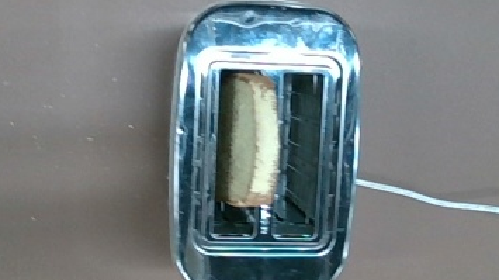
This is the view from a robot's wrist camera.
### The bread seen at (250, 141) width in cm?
Just about 5.1 cm.

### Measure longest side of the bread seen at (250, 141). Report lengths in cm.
10.8 cm, roughly.

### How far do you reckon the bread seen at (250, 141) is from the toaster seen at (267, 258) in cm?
My estimate is 9.9 cm.

